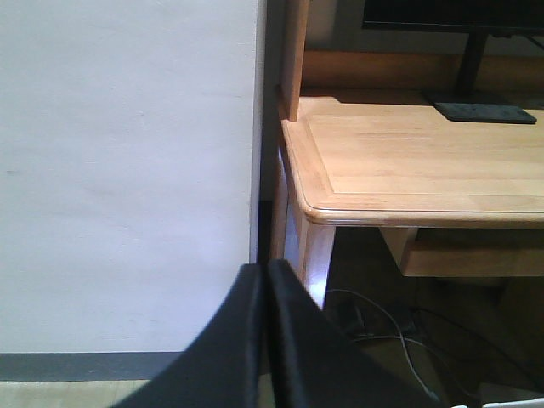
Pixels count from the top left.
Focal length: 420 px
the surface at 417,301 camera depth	1415 millimetres
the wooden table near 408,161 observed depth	644 millimetres
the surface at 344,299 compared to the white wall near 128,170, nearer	the white wall near 128,170
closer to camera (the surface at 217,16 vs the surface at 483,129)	the surface at 217,16
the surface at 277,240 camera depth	1043 millimetres
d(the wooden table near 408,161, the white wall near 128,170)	498 millimetres
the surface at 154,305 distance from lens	971 millimetres
